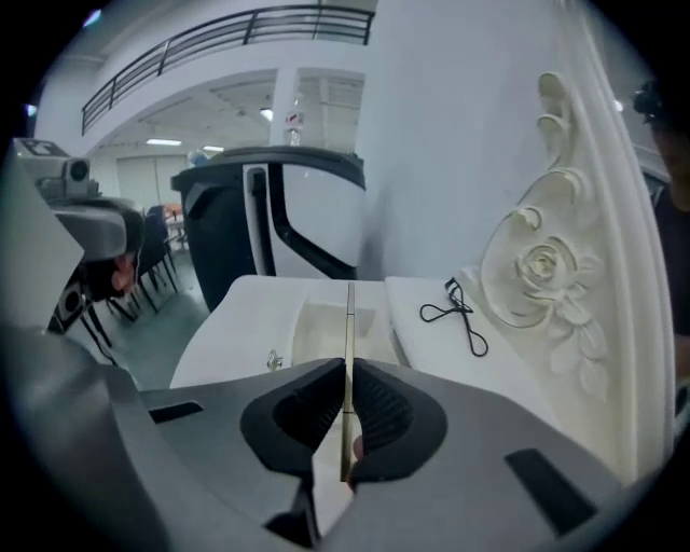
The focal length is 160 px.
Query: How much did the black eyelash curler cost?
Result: The photo can't tell me that.
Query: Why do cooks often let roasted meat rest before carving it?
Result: Resting helps the meat hold on to its juices when it is sliced.
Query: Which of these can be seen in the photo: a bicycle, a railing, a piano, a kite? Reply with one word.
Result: Railing
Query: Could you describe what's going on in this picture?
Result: A gripper with dark padded jaws holds a thin, gold-coloured stick above a white tabletop. An eyelash curler lies on the table beside a white panel carved with a rose. Behind it is a bright room with chairs and a railed balcony above.
Query: Can you tell me which is farther away, the spot at x=477, y=156 or the spot at x=395, y=267? Answer in a sentence.
Result: Of the two, the spot at x=477, y=156 and the spot at x=395, y=267, the farther is the spot at x=395, y=267.
Query: Distance of the point located at x=314, y=335 from the lens? Answer in a sentence.
Result: The camera is separated from the point located at x=314, y=335 by 213 millimetres.
Query: Give me the range from the camera to the spot at x=297, y=383. Answer in a sentence.
Result: Measured from the camera, the spot at x=297, y=383 is 69 millimetres away.
